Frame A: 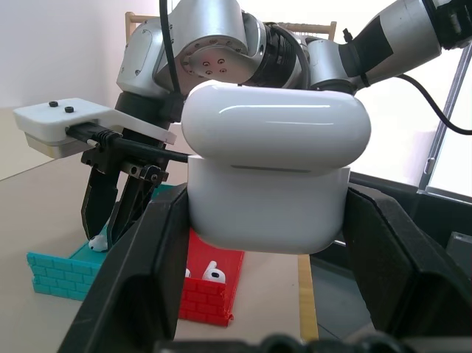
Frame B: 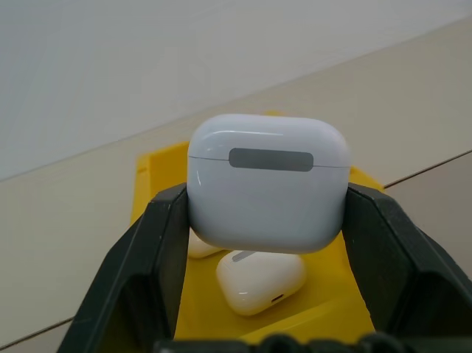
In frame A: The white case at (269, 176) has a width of 1.9 inches.
